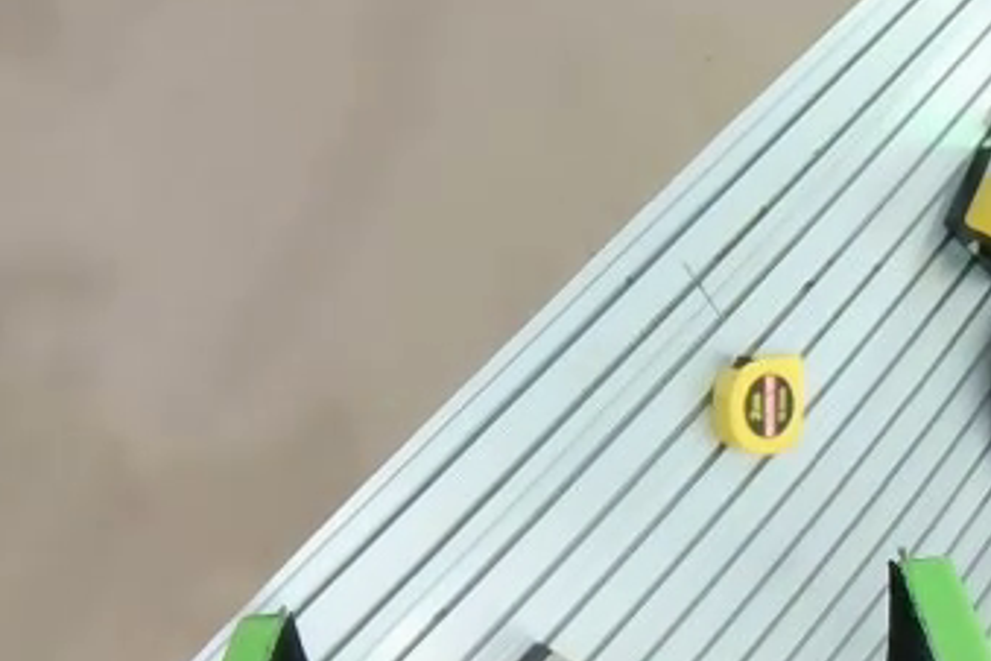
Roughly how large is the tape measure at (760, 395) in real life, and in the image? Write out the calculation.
Actual size ≈ 5.9 cm
Endpoints: (760, 358), (760, 454)
Size in pixels = 454 − 358 = 96 px
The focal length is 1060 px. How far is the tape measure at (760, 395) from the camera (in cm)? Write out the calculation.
Depth = focal length × actual size / size in pixels = 1060 × 5.9 / 96 = 65.1 cm
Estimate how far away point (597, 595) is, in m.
0.609
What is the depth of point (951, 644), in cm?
11.6
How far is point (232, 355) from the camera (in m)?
0.370
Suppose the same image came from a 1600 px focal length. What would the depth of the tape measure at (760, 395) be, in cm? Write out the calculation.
Depth = focal length × actual size / size in pixels = 1600 × 5.9 / 96 = 98.3 cm
